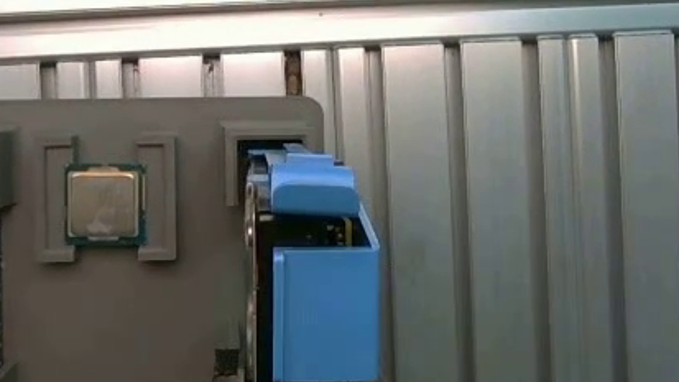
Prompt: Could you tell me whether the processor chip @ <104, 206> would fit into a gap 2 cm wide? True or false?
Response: false

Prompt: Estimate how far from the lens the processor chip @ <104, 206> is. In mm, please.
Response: 298 mm

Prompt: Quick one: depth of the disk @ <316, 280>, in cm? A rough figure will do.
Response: 11 cm

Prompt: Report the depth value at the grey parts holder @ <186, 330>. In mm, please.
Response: 312 mm

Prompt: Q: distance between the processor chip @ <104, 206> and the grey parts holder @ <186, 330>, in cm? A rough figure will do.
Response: 7 cm

